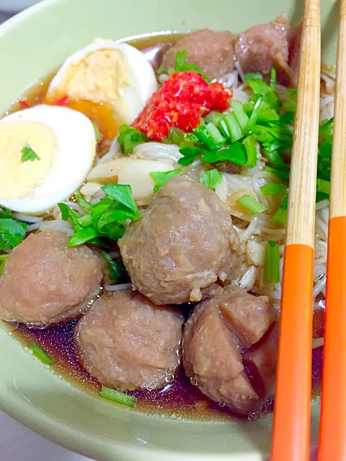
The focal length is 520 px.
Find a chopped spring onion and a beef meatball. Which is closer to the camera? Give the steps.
Chopped spring onion: at (272, 262), depth ≈ 18.3 cm
Beef meatball: at (226, 346), depth ≈ 15.7 cm
Depths: 15.7 < 18.3
Closer: beef meatball
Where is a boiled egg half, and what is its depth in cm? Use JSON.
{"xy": [105, 83], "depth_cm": 22.3}
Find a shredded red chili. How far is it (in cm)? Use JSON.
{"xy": [181, 104], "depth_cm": 19.9}
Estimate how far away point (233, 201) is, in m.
0.190
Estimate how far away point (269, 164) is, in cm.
20.0
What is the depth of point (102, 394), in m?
0.172
